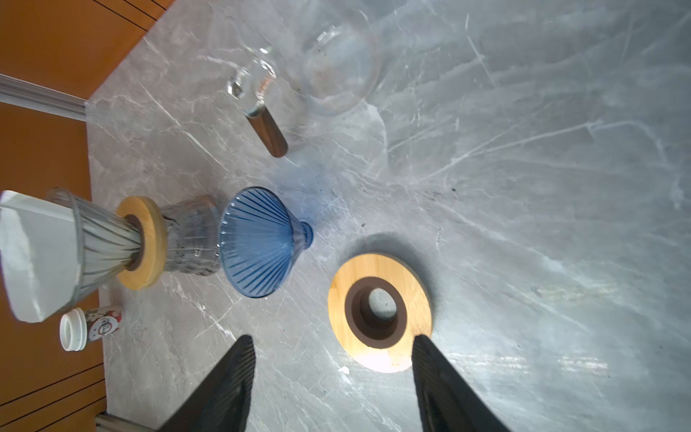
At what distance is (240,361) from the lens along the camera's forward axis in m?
0.08

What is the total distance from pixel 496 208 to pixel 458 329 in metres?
0.10

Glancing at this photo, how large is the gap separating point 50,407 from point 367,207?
804 mm

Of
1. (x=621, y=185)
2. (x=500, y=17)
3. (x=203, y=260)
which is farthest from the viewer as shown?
(x=203, y=260)

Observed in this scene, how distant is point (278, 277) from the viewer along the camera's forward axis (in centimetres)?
23.1

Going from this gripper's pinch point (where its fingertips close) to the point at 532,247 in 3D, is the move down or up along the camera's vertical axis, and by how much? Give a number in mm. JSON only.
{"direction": "up", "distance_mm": 23}

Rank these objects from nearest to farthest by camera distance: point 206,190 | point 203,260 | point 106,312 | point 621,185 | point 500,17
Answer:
1. point 621,185
2. point 500,17
3. point 203,260
4. point 206,190
5. point 106,312

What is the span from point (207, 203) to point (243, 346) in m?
0.29

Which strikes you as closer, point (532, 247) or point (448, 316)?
point (532, 247)

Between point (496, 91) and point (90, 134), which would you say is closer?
point (496, 91)

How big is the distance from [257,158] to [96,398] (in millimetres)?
719

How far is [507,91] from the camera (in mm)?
199

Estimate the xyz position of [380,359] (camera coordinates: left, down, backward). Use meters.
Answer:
(-0.039, 0.127, -0.219)

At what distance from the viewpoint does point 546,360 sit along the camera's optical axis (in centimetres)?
18.5

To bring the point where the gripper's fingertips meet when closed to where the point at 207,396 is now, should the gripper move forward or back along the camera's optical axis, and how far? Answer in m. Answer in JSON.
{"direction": "back", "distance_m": 0.029}

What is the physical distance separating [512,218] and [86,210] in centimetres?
36.9

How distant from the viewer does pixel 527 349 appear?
7.50 inches

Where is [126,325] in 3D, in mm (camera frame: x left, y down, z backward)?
(438, 226, -504)

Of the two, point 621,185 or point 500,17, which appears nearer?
point 621,185

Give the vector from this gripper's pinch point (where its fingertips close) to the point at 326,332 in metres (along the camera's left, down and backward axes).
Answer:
(0.012, 0.081, -0.183)

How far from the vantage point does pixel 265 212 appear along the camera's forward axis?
261 millimetres

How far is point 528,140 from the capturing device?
19.2cm

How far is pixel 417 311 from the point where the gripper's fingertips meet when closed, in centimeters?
13.4

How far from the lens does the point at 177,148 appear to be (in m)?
0.42

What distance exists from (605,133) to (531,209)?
2.59 inches

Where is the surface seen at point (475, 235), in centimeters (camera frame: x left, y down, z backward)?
(-11.9, 2.2, -20.8)

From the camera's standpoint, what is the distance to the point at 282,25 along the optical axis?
0.31 m
